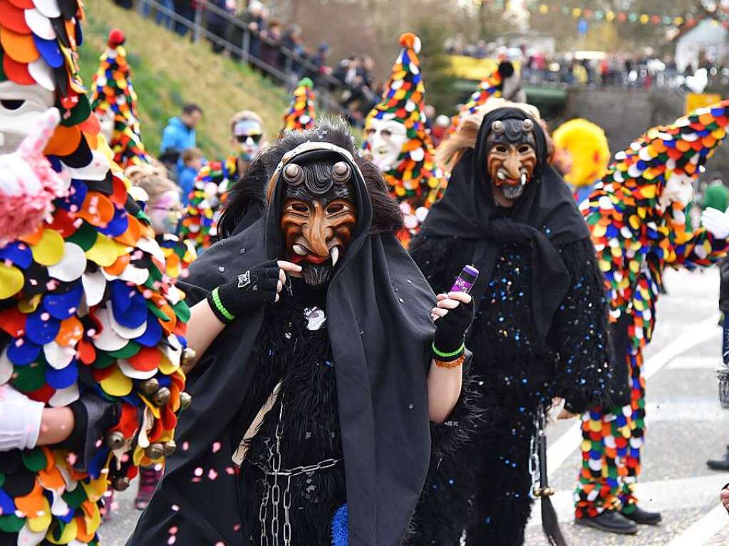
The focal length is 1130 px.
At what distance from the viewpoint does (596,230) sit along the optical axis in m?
5.78

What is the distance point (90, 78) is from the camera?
14681mm

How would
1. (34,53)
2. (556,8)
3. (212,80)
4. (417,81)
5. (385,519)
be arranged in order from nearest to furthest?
(34,53) → (385,519) → (417,81) → (212,80) → (556,8)

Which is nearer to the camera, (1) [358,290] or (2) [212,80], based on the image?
(1) [358,290]

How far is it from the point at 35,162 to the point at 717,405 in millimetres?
7876

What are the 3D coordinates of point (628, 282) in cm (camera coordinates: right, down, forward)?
(135, 5, 582)

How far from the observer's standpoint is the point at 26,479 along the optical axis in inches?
97.1

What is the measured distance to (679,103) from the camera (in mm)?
39590

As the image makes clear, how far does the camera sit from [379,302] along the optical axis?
3.38 m

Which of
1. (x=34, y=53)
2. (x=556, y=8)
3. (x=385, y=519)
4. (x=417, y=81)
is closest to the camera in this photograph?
(x=34, y=53)

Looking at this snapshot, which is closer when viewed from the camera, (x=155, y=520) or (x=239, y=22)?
(x=155, y=520)

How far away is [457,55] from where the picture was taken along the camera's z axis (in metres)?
33.9

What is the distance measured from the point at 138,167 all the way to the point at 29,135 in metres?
4.09

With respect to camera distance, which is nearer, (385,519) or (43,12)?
(43,12)

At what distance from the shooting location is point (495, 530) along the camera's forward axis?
4.76 metres

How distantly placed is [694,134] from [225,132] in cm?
1342

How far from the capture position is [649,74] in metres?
41.4

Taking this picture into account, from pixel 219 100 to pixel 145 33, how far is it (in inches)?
66.2

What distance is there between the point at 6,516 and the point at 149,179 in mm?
3869

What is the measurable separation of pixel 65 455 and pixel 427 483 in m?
1.61

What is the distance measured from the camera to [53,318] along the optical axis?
2.42 metres

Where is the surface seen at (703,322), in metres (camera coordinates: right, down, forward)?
(4.08, 0.60, 13.62)

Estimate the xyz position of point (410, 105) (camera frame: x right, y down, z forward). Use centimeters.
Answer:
(31, -111, 748)
